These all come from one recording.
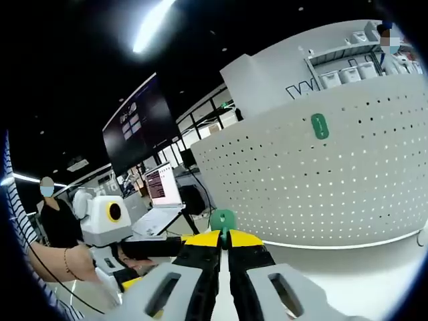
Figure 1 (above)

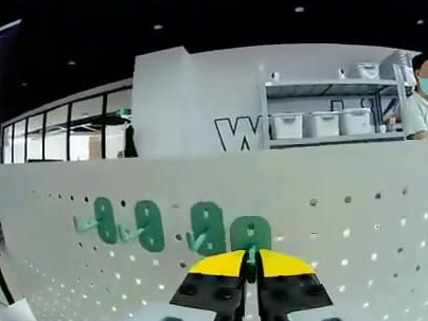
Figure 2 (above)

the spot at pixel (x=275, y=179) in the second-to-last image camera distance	0.29 meters
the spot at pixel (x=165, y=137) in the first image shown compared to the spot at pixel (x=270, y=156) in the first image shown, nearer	The spot at pixel (x=270, y=156) in the first image shown
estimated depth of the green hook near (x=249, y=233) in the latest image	0.15 meters
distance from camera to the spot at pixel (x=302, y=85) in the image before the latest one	1.91 meters
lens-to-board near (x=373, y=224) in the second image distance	0.13 meters
